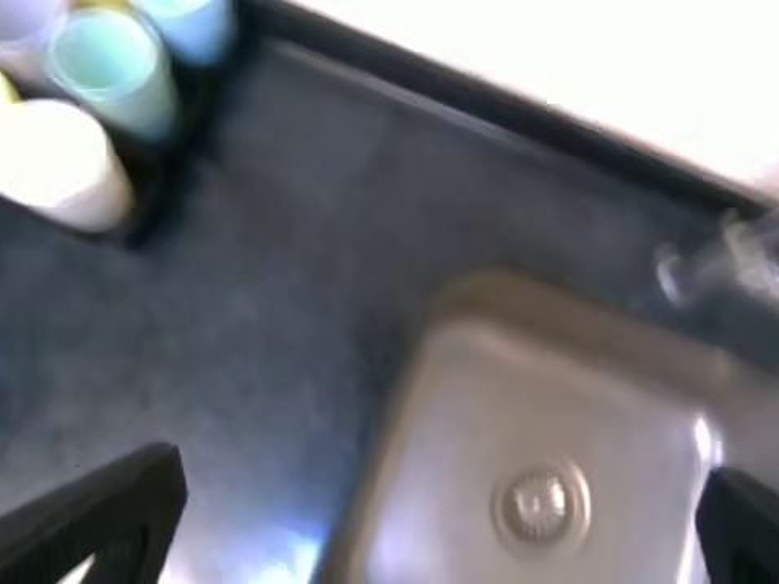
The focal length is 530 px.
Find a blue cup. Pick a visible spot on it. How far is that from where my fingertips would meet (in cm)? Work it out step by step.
Where the fingertips would meet: pixel (442, 485), depth: about 9.7 cm
Blue cup: pixel (106, 62), depth: about 41.7 cm
Forward = object depth - fingertip depth = 41.7 - 9.7 = 32.0 cm
Right of the fingertips: about -26.5 cm
Down from the fingertips: about -22.0 cm
Straight-line distance = sqrt(forward^2 + right^2 + down^2) = sqrt(32.0^2 + (-26.5)^2 + (-22.0)^2) = 47.0 cm
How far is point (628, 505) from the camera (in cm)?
44.5
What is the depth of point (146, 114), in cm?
42.4
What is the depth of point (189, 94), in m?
0.46
